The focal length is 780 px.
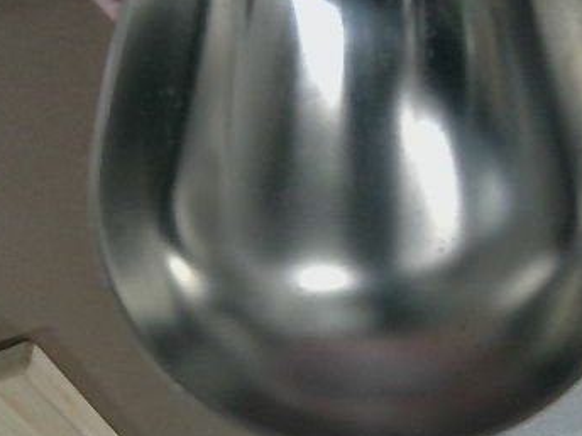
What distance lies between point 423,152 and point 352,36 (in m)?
0.018

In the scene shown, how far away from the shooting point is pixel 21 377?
331 millimetres

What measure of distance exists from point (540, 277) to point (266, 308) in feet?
0.128

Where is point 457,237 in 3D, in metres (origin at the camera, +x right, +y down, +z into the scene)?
(0.023, 0.003, 0.107)

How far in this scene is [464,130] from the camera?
0.107 meters

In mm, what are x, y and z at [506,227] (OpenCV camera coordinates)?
(30, 1, 108)

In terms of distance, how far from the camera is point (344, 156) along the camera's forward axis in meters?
0.105

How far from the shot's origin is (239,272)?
0.354 feet

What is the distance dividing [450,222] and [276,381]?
3.3 cm

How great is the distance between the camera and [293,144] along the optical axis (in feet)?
0.347

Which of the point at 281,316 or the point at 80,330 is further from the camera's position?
the point at 80,330

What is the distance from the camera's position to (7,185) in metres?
0.292

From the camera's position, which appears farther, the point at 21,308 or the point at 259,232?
the point at 21,308

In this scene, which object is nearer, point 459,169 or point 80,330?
point 459,169

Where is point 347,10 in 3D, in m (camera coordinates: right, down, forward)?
(0.008, -0.028, 0.106)

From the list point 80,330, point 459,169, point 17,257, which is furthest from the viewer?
point 80,330

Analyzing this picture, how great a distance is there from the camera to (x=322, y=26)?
0.348 feet

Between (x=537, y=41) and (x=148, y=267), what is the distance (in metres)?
0.064

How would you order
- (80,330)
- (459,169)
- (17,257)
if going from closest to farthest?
1. (459,169)
2. (17,257)
3. (80,330)

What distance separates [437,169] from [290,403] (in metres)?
0.038

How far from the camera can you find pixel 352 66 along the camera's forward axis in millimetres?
105

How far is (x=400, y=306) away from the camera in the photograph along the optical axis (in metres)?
0.107

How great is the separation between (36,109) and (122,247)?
0.590 ft
